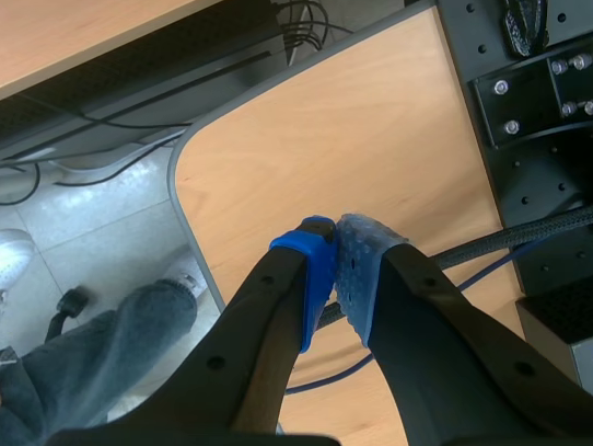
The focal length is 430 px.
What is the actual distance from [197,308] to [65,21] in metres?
0.890

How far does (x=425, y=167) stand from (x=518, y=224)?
8.7 cm

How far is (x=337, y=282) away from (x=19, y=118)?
1.712ft

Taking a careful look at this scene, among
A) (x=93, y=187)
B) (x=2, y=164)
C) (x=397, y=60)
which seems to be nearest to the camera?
(x=397, y=60)

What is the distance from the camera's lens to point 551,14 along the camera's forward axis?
0.305 meters

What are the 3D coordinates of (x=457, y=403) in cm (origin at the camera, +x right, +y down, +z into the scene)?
(2.8, 3.1, 7.3)

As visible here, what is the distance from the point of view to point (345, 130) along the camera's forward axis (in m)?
0.330

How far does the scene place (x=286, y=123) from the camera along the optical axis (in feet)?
1.079

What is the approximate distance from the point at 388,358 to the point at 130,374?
873 mm

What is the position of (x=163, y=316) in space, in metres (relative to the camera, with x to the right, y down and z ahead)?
(-0.293, 0.206, 0.951)

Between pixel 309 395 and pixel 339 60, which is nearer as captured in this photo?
pixel 339 60

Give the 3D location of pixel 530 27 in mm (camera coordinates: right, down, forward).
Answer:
(162, -135, 294)

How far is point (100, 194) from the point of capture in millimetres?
1063

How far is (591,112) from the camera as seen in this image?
10.82 inches

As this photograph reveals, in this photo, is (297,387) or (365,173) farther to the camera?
(297,387)

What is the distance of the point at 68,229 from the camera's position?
108.4 cm

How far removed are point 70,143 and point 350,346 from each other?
21.26 inches

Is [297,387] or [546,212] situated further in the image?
[297,387]

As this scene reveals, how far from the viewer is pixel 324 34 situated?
956 mm

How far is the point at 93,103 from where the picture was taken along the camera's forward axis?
0.504 m

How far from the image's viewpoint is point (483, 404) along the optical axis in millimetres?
66

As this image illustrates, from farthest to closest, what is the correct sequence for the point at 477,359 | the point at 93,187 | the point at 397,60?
the point at 93,187 > the point at 397,60 > the point at 477,359

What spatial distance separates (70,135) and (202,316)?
663 millimetres
